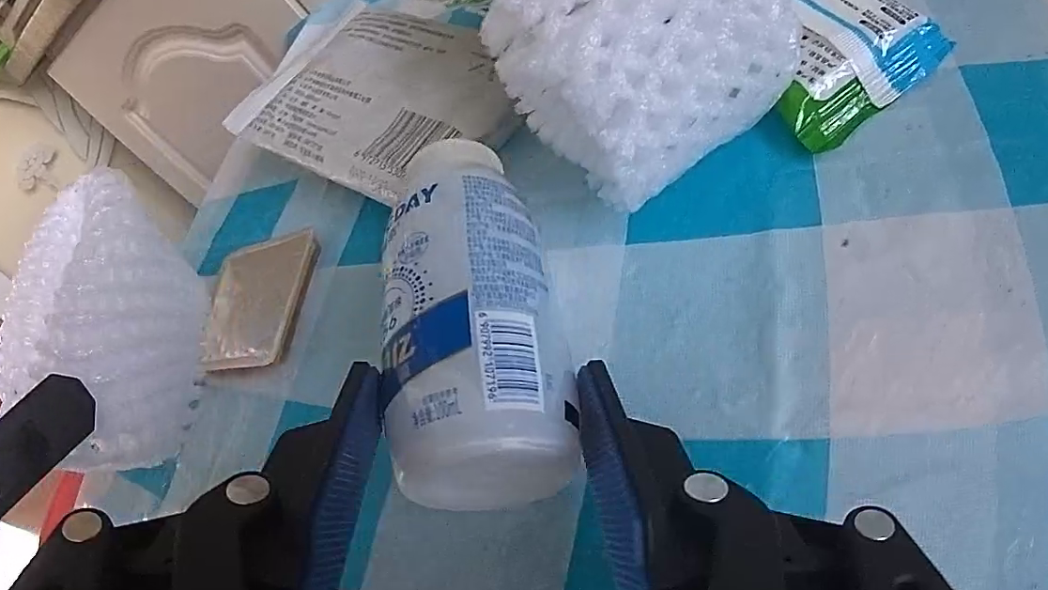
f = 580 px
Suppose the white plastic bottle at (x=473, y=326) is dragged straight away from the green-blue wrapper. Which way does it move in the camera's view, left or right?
Left
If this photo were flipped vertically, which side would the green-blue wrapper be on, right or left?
Right
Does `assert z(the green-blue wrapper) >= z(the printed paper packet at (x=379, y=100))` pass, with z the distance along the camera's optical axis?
No
